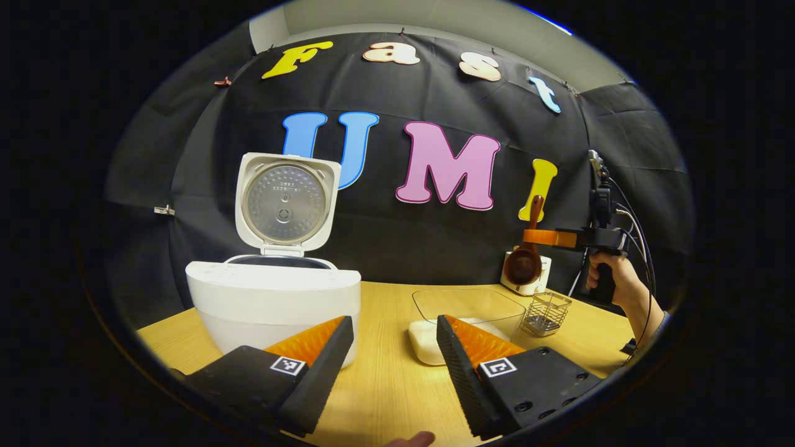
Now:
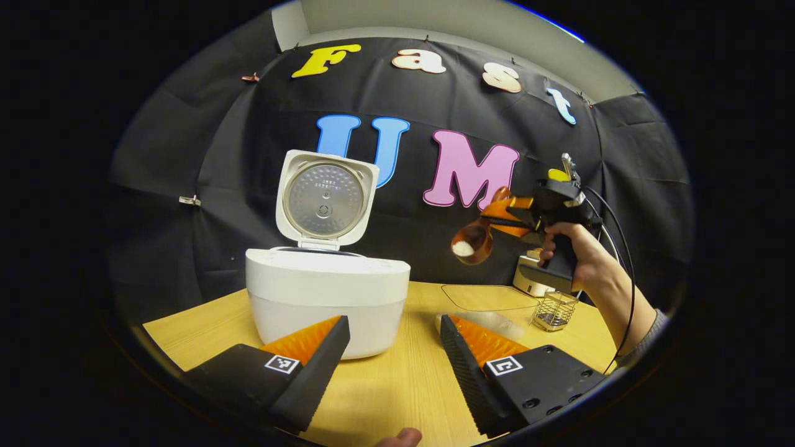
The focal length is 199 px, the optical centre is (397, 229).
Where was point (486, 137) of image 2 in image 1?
[463, 127]
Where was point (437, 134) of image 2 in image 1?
[409, 126]
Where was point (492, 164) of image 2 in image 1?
[471, 155]
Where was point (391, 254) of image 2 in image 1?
[366, 256]
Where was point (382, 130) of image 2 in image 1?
[349, 126]
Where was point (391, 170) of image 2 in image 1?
[360, 167]
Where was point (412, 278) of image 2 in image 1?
[388, 281]
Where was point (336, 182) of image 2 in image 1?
[295, 184]
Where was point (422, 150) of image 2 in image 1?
[393, 144]
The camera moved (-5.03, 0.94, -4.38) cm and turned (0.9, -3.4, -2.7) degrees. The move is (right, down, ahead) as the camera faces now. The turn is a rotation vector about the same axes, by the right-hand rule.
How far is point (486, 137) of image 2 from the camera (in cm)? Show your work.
Same point in image 1: (463, 127)
Lens distortion: too large to triangulate
Depth by eye ≈ 61.9 cm
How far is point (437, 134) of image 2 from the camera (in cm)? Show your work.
Same point in image 1: (409, 126)
Lens distortion: too large to triangulate
Depth by eye ≈ 60.8 cm
